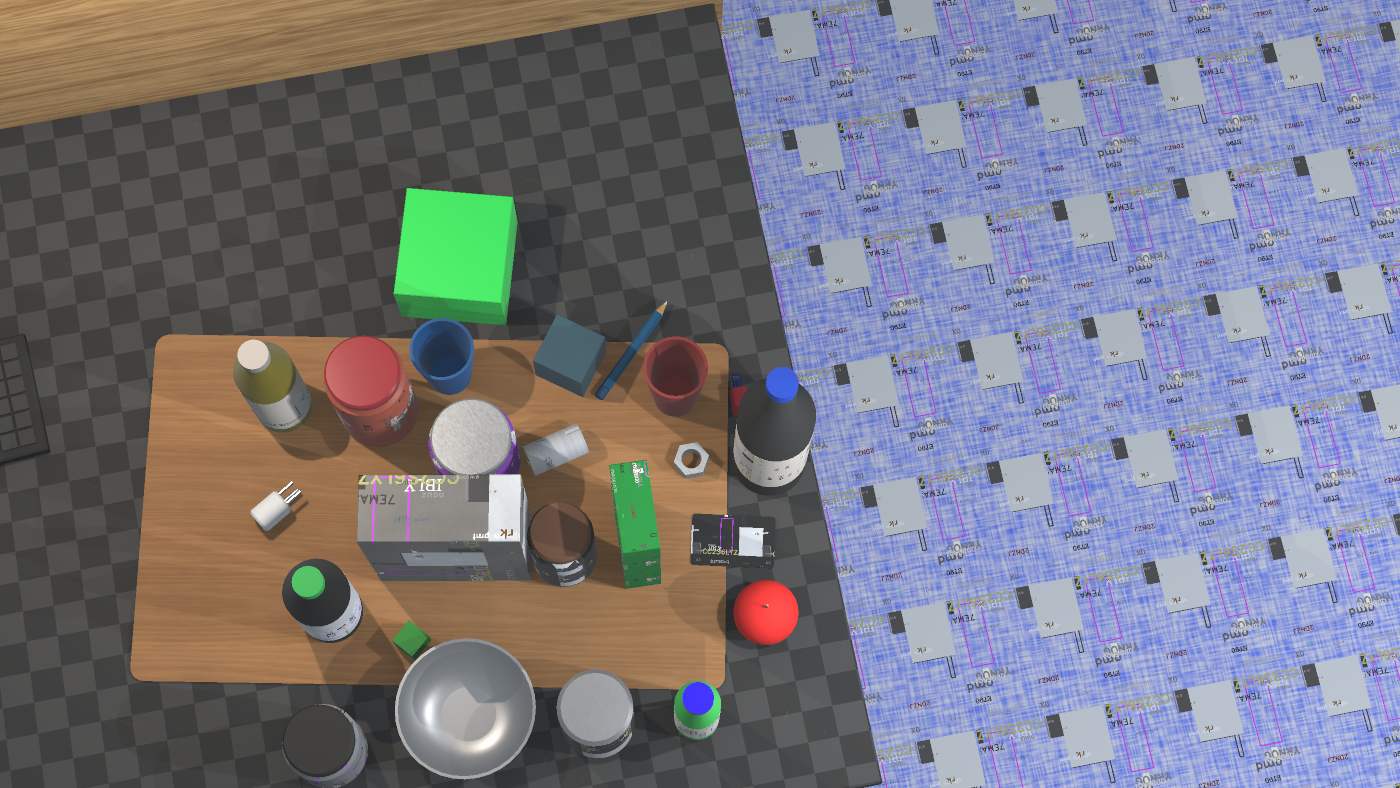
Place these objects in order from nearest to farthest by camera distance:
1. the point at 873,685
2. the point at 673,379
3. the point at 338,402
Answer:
the point at 338,402 → the point at 673,379 → the point at 873,685

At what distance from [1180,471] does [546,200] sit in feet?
3.48

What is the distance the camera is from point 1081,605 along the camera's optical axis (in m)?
3.09

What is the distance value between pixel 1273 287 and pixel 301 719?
5.129 feet

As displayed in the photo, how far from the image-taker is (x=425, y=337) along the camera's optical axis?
2.40m

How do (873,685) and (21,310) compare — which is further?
(873,685)

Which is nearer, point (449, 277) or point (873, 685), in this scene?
point (449, 277)

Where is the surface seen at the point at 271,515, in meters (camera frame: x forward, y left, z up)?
(2.395, 0.436, -0.124)

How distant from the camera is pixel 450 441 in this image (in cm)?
234.1

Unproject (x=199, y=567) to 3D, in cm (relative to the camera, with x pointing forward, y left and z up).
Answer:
(240.9, 51.3, -17.8)

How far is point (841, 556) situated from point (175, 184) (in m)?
1.04

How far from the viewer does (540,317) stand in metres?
2.49

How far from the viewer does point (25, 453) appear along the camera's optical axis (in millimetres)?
2427

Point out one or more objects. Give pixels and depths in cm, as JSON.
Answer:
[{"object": "bowl", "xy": [465, 708], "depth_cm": 237.0}, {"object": "card", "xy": [733, 540], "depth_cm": 242.3}]

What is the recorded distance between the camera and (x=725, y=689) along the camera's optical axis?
2385 mm

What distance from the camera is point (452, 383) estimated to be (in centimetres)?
239.8

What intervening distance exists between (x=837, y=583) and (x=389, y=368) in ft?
1.67

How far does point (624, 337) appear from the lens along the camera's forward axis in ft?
8.14
